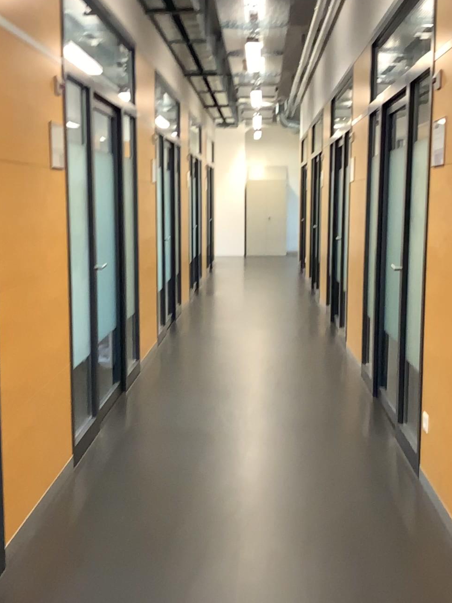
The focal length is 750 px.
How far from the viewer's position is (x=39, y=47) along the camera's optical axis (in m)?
3.33

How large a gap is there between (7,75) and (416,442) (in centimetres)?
264

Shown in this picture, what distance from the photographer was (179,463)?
4.06m

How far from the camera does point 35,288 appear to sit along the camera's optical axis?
3.36 meters

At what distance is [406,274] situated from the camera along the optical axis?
13.4 feet

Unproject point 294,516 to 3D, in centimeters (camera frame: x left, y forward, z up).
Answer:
(-31, 340, -97)

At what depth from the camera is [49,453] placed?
11.9ft

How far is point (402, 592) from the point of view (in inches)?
108

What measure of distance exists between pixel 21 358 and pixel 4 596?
94cm

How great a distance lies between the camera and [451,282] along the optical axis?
3.14 metres

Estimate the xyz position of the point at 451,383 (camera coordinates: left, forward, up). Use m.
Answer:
(-0.94, 3.15, -0.34)

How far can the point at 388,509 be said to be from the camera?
3481mm

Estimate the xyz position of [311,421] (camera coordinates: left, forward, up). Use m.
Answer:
(-0.55, 4.80, -0.77)

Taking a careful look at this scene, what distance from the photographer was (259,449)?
4.28 meters
